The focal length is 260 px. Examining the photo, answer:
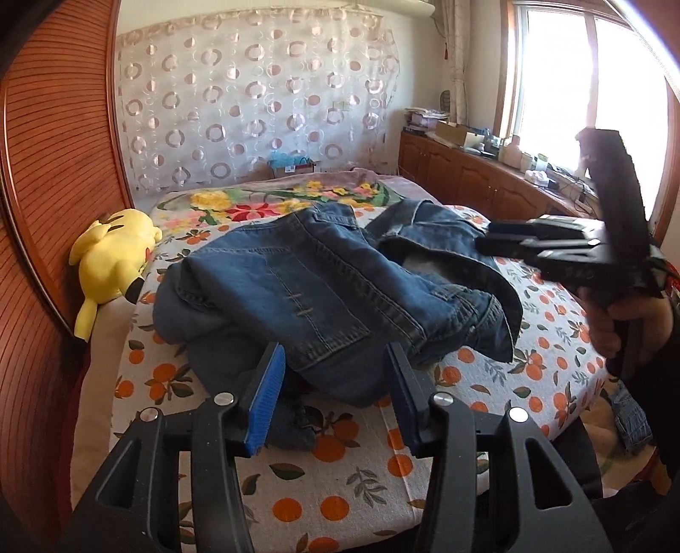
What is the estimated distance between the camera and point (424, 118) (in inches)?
65.71

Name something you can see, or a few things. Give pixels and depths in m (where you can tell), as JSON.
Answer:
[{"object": "yellow plush toy", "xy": [115, 259], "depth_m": 0.471}, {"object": "wooden slatted panel", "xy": [43, 212]}, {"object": "blue jeans", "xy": [298, 289], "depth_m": 0.202}, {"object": "bed", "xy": [340, 502], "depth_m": 0.138}]

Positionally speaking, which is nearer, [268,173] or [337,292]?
[337,292]

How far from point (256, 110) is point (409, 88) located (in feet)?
4.173

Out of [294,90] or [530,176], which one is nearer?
[530,176]

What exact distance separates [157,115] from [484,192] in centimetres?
227.1

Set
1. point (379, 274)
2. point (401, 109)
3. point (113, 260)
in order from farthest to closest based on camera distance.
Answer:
point (401, 109) → point (113, 260) → point (379, 274)

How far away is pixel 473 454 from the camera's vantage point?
0.050m

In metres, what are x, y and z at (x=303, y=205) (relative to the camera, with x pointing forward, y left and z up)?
(1.079, 0.129, 0.346)

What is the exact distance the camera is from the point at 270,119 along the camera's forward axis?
1.604 meters

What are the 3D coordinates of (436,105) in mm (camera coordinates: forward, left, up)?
(1823, -923, 1626)

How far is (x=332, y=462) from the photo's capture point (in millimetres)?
163

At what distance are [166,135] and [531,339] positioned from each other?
85.49 inches

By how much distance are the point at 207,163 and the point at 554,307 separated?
2083 millimetres

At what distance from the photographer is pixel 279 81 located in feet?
4.681

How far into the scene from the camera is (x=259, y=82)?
1.387 meters

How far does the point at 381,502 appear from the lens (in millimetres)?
138

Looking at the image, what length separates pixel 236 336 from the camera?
0.663 feet
